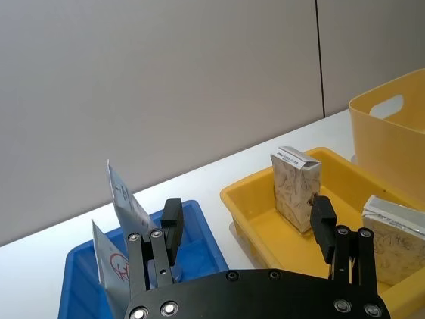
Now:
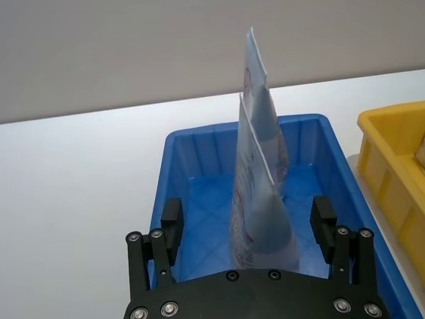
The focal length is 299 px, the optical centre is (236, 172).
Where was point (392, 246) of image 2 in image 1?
hidden
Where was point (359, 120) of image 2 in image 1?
[221, 197]
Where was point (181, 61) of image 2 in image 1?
[73, 182]
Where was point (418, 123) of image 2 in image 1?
[266, 186]
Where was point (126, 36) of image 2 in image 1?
[15, 176]
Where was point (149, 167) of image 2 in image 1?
[57, 286]
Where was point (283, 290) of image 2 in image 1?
on the gripper
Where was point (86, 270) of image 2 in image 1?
out of view
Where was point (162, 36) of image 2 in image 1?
[49, 168]
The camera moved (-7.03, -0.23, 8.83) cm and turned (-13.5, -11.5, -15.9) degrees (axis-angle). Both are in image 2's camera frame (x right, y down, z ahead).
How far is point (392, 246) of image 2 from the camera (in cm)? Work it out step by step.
In image 1: hidden, so can't triangulate
Depth by eye ≈ 30.2 cm
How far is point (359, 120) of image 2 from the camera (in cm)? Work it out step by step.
In image 1: (221, 197)
Lens distortion: small
Without the rotation = (221, 197) rotated by (13.5, 11.5, 15.9) degrees = (284, 130)
Disparity in x = 284 − 359 = -75 px
Pixels from centre = 284 − 236 = 48 px
Depth = (focal length × move right − pixels from centre × move ahead) / disparity = (299 × (-7.03) − 48 × 8.83) / (-75) = (-2101.97 − 423.84) / (-75) = -2525.81 / (-75) = 33.7 cm
